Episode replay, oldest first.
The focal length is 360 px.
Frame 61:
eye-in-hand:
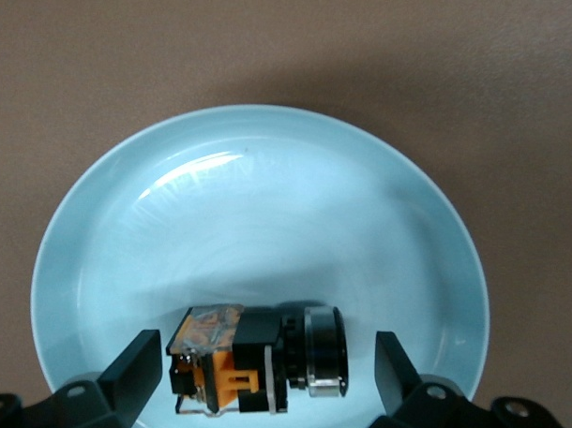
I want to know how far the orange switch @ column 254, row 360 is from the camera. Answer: around 13.2 cm
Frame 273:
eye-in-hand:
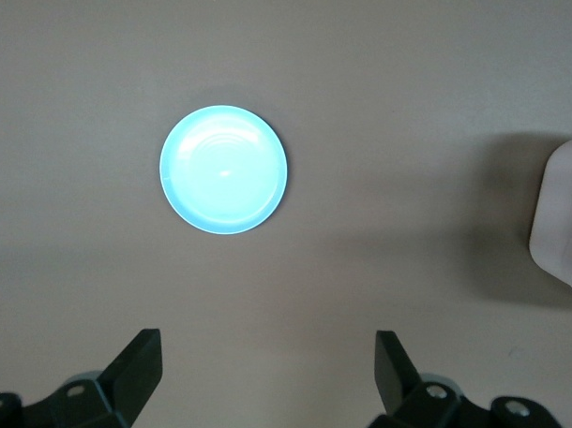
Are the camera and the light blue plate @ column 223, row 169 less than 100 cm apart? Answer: yes
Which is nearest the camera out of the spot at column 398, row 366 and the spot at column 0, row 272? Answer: the spot at column 398, row 366
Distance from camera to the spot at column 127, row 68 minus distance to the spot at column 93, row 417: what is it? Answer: around 43.5 cm
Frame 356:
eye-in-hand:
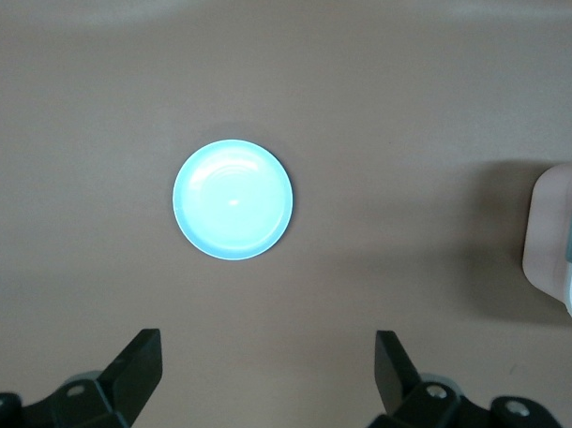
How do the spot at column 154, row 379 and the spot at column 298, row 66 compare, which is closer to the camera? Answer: the spot at column 154, row 379
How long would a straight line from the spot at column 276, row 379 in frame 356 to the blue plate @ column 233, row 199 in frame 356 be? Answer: around 30.7 cm
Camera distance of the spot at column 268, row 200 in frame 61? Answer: around 14.7 cm
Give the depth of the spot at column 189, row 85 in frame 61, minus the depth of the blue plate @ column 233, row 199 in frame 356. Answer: -42.6 cm
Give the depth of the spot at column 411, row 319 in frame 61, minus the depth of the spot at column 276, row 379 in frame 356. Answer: -44.8 cm
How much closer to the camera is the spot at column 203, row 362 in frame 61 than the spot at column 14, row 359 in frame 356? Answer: 48.7 cm
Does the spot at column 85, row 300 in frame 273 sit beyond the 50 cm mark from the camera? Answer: yes
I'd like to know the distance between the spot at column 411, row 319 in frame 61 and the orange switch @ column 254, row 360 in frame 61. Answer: around 7.0 cm
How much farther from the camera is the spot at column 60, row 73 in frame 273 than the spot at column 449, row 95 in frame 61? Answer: 39.2 cm
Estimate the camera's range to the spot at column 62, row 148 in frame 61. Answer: around 15.3 cm
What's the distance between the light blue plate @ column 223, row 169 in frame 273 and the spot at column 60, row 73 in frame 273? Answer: around 27.8 cm
